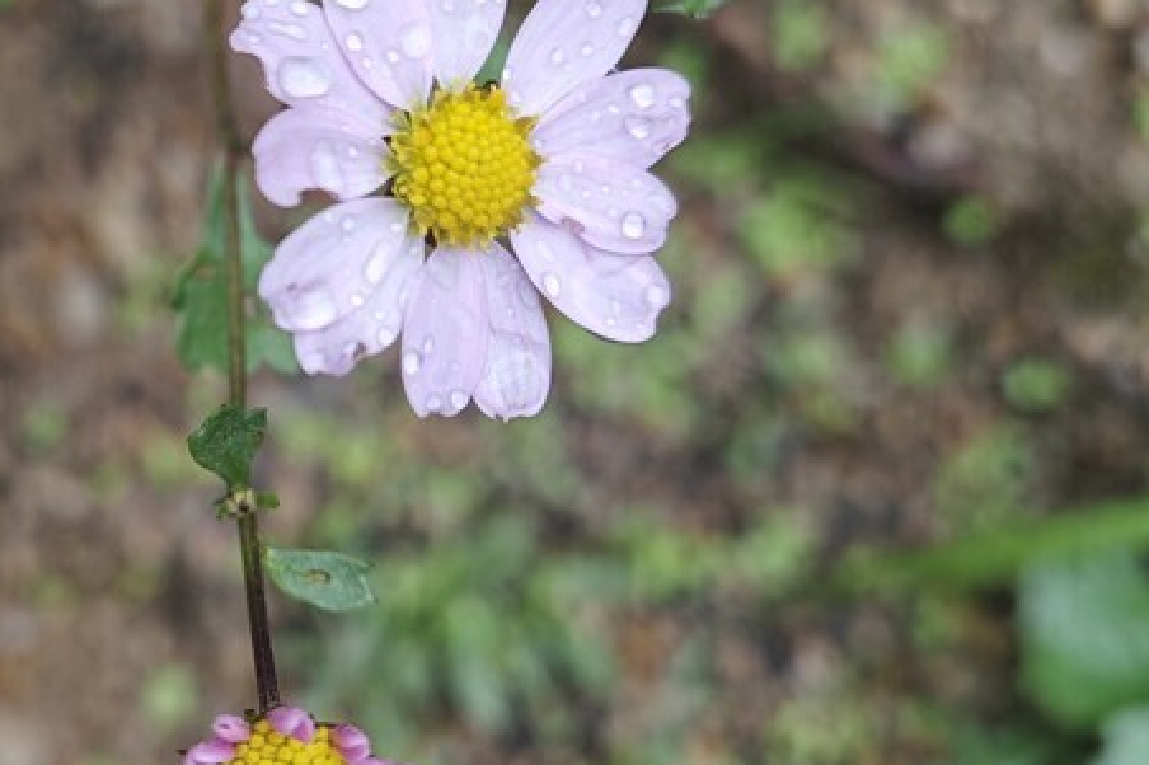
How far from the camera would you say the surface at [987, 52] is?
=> Around 0.282 meters
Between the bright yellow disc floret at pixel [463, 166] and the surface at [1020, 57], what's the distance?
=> Around 0.120 meters
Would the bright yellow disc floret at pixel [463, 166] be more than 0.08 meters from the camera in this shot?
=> Yep
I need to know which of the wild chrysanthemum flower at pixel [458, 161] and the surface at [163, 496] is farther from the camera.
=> The surface at [163, 496]
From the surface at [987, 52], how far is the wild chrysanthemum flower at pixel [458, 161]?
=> Around 0.119 meters
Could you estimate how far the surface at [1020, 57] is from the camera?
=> Around 0.281 meters
